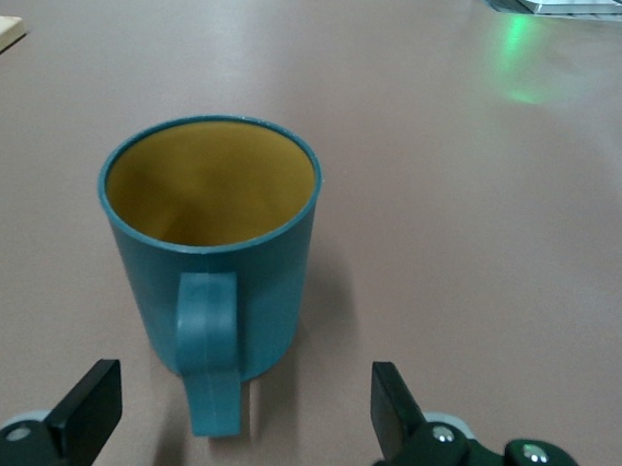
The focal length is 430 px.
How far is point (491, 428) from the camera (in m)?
0.180
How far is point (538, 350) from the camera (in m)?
0.209
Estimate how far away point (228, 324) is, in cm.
12.2
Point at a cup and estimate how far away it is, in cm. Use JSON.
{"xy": [211, 258], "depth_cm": 12.7}
